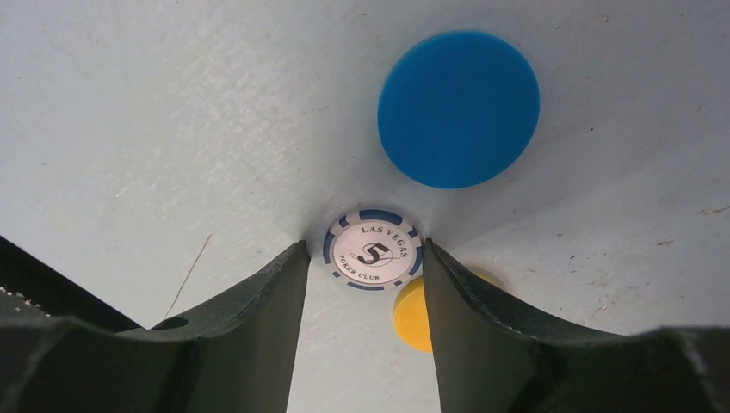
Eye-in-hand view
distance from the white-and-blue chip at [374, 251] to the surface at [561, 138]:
7.8 centimeters
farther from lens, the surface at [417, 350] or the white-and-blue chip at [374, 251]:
the surface at [417, 350]
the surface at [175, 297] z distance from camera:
17.1 centimeters
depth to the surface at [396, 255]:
14.9 centimeters
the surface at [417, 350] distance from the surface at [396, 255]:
6.6 centimeters
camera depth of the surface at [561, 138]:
12.3 centimeters
